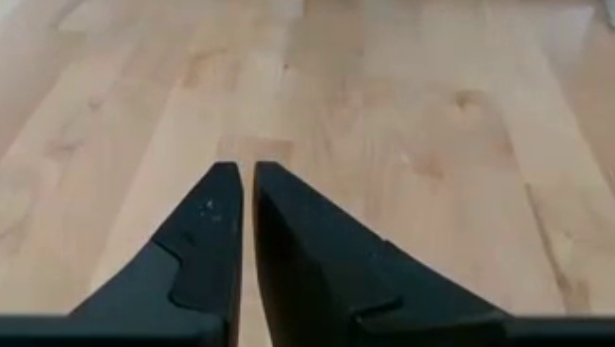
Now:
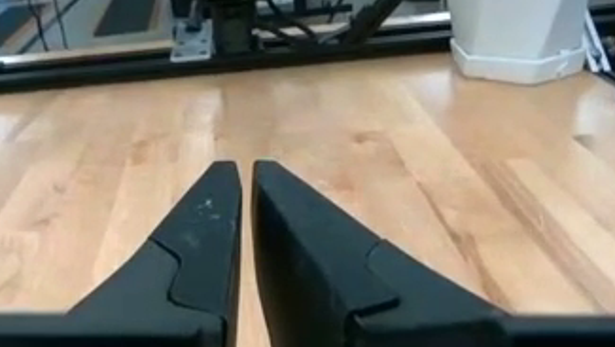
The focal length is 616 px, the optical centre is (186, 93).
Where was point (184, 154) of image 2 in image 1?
[244, 82]
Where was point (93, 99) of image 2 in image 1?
out of view
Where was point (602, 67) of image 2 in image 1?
out of view
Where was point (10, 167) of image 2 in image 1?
[47, 63]
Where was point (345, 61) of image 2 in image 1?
out of view
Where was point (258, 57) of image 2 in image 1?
out of view
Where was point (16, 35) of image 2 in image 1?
out of view
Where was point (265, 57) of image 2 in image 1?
out of view
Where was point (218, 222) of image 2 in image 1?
on the gripper
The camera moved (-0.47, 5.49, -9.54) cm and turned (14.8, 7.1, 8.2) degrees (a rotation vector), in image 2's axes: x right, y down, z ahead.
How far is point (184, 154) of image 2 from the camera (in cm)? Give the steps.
Same point in image 1: (244, 82)
Lens distortion: small
Corrected for the turn = (244, 82) rotated by (-14.8, -7.1, -8.2) degrees = (177, 240)
Parallax in y = 240 - 154 = 86 px
Pixels from centre = 240 - 93 = 147 px
Depth = (focal length * move down - pixels from centre * move ahead) / parallax = (616 * 5.49 - 147 * (-9.54)) / 86 = (3381.84 - (-1402.38)) / 86 = 4784.22 / 86 = 55.6 cm
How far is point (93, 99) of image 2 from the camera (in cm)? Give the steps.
Same point in image 1: out of view, so can't triangulate
Estimated depth ≈ 72.0 cm
